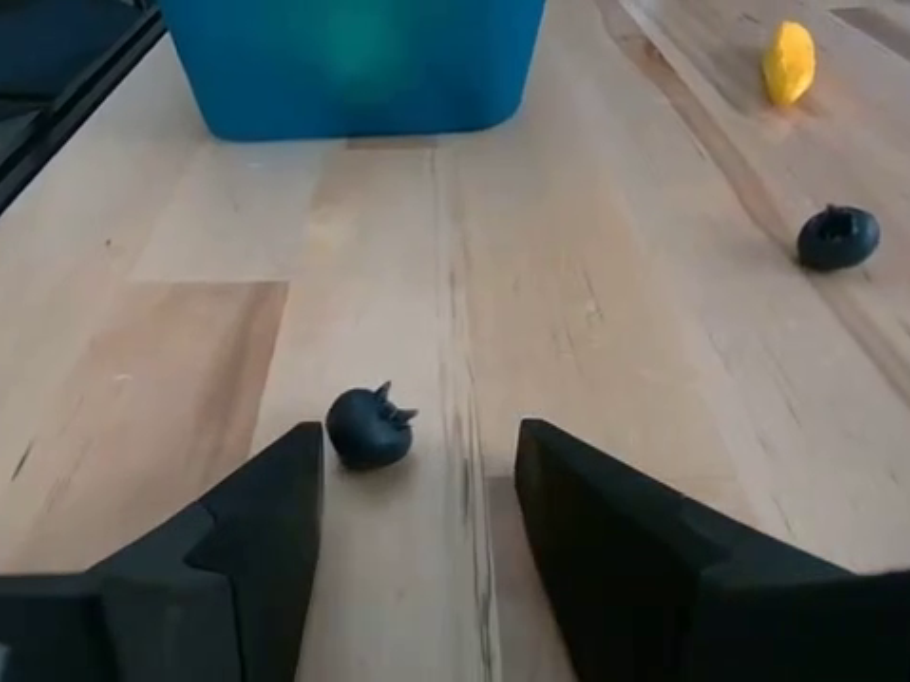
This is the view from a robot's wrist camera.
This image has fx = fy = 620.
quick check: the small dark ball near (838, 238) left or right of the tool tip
right
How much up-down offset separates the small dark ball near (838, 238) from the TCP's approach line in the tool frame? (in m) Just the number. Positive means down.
-0.028
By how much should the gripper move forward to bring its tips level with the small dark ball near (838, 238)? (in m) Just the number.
0.047
